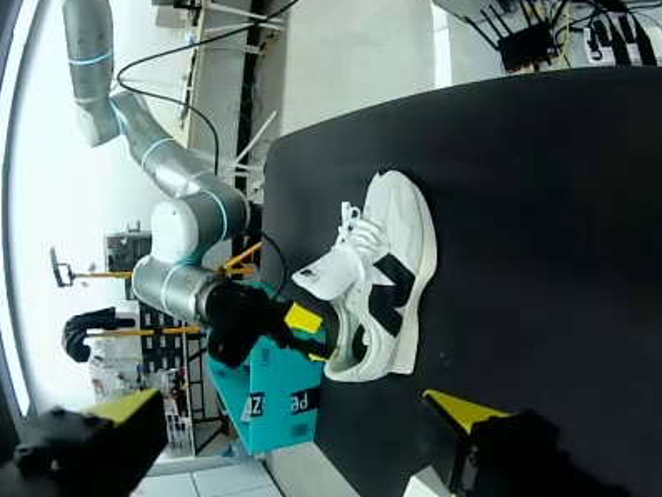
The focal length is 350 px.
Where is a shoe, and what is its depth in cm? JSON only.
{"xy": [374, 274], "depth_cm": 43.1}
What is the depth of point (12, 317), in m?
2.67
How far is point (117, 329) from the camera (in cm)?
268.5
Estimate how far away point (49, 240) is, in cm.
276.5
